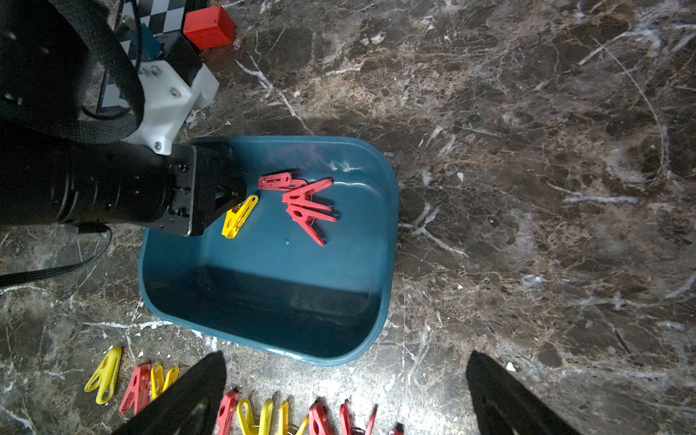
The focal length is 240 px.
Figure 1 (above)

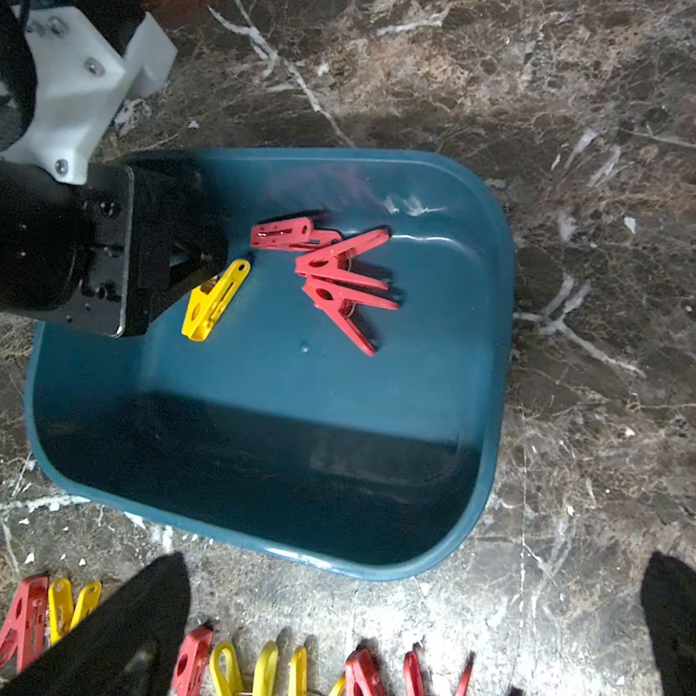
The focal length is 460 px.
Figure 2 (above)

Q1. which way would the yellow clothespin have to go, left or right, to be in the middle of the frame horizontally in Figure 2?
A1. right

